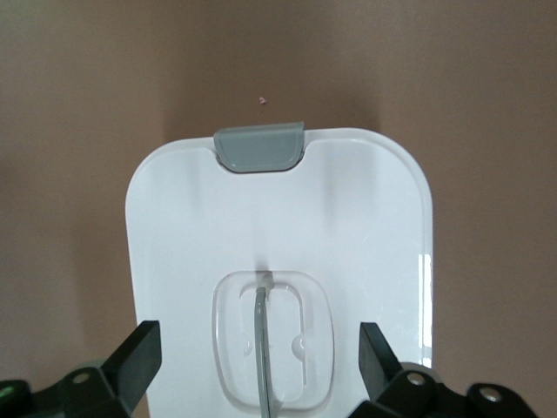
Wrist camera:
<question>Looking at this photo, what's the depth of the lid seen at <365, 226> (mm)? Roughly is fine. Number only.</question>
<answer>236</answer>
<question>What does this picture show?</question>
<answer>A white plastic container lid with a grey clip and a thin grey handle sits on a plain brown surface, with black gripper fingers reaching in from the bottom corners.</answer>
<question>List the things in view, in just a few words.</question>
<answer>White lid, grey clip, thin grey handle, black gripper fingers, brown surface</answer>
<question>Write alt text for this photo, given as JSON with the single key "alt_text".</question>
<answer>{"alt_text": "Overhead view of a rounded white plastic lid with grey fittings on a brown surface, between two black gripper fingers"}</answer>
